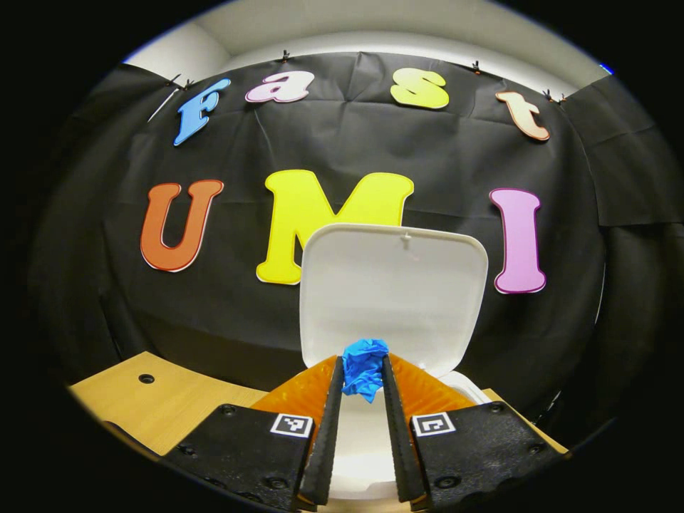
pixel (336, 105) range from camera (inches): 19.7
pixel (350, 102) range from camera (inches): 19.7
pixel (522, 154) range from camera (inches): 18.2
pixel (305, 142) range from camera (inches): 19.4
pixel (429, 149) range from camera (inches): 19.2
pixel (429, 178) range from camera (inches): 18.9
